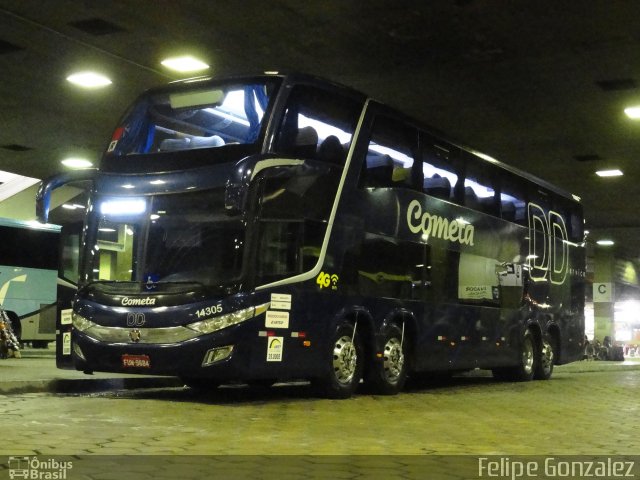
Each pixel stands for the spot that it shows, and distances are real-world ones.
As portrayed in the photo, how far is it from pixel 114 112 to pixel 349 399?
28.3 ft

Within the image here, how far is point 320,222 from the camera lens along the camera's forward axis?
12195mm

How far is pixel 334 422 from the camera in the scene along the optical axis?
981cm

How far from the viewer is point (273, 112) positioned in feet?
37.6

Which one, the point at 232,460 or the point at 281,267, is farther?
the point at 281,267

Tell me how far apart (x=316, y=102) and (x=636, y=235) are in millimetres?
28693

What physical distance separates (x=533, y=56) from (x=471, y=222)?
3538mm

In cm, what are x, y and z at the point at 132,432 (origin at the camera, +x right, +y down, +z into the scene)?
(-169, 174, 841)

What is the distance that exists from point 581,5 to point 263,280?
17.3ft

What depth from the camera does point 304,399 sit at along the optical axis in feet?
42.1

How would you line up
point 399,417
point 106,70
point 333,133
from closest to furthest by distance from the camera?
point 399,417
point 333,133
point 106,70

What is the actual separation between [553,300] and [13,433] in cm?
1458

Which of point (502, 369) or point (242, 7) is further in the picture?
point (502, 369)

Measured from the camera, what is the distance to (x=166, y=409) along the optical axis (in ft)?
34.8

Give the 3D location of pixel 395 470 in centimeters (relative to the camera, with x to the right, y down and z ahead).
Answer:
(55, 167, 675)

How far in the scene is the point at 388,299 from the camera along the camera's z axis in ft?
45.6

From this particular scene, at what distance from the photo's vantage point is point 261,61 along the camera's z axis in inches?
580

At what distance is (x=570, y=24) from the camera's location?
12.4 m

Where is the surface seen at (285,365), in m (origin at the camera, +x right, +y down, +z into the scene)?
(-0.44, 1.58, 11.75)

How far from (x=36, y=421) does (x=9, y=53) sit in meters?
7.44

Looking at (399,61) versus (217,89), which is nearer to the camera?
(217,89)

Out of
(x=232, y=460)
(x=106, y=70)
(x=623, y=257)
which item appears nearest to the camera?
(x=232, y=460)

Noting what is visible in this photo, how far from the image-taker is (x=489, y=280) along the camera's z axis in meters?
17.1
